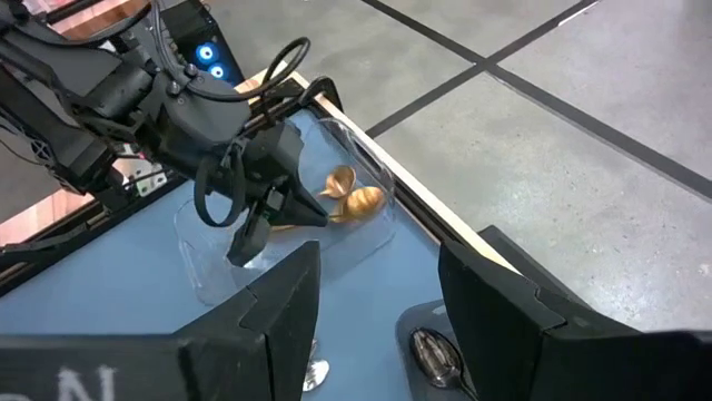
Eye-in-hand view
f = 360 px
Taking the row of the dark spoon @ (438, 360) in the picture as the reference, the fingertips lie above it.
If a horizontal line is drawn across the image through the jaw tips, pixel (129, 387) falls below it.
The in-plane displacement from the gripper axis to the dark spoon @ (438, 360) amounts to 7.6 cm to the right and 22.8 cm down.
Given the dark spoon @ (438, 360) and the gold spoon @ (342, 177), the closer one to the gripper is the dark spoon.
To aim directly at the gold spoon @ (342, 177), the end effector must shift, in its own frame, down.
